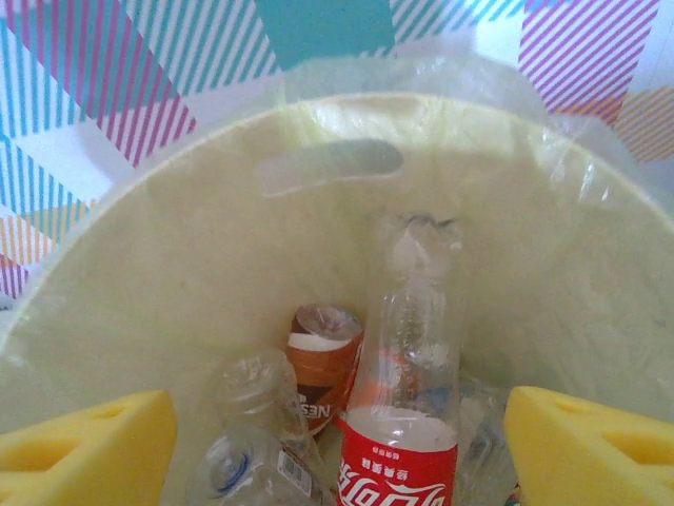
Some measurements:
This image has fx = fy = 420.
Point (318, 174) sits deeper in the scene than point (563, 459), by 176 mm.
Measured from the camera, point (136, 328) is 233 mm away.
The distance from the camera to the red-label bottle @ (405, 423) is 204 mm.
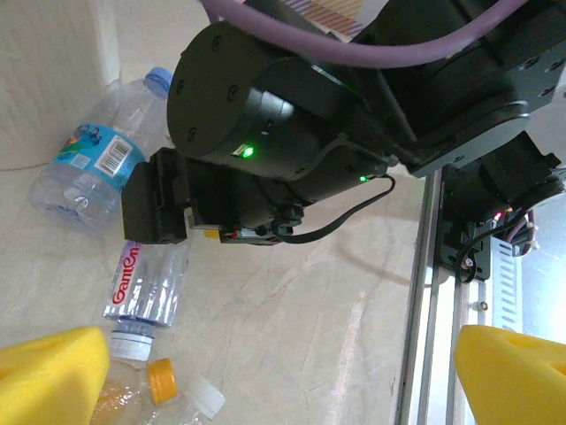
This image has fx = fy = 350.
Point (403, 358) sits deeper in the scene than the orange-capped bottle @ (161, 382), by 98 mm.
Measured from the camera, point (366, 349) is 348 mm away.
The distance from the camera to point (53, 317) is 296 mm.
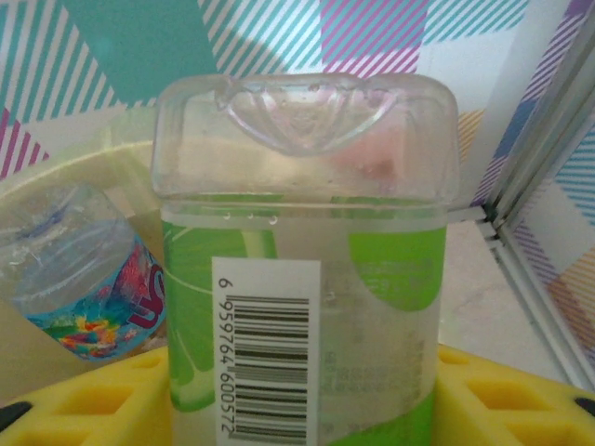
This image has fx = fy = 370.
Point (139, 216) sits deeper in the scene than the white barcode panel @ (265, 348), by 195 mm.
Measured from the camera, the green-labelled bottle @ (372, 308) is 58 mm away.
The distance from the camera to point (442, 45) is 317 mm.
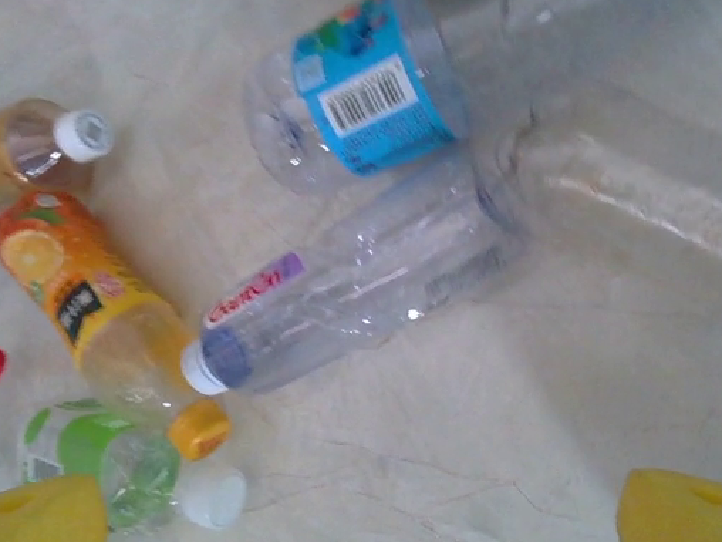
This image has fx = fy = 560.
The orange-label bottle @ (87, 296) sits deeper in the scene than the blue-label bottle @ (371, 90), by 90 mm.
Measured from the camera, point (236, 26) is 345 mm away.
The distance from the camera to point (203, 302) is 341 mm.
